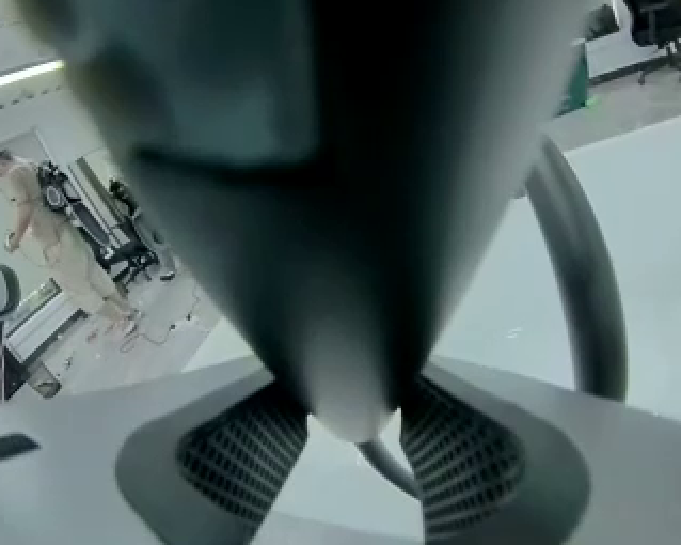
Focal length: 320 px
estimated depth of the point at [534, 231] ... 0.8 m
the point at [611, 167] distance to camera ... 0.7 m
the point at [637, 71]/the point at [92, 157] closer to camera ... the point at [637, 71]
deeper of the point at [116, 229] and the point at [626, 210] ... the point at [116, 229]
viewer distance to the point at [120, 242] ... 4.1 m
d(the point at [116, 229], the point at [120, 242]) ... 0.2 m
